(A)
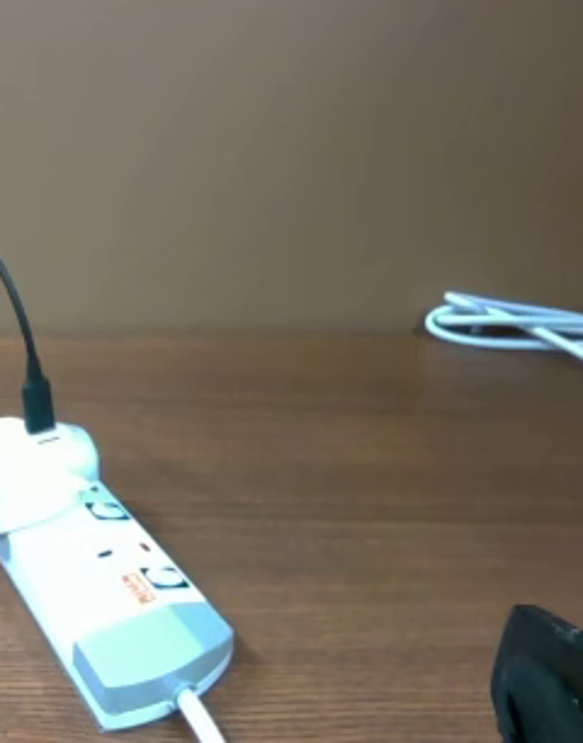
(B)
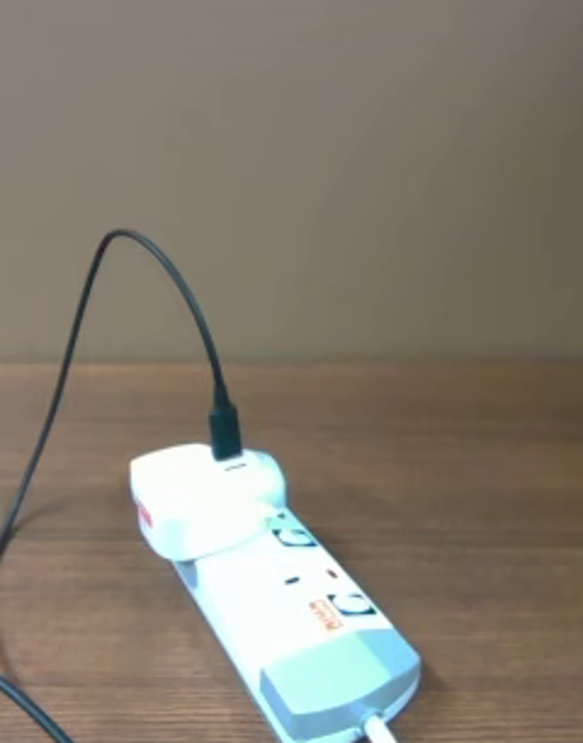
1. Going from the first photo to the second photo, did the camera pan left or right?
left
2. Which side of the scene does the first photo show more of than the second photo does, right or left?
right
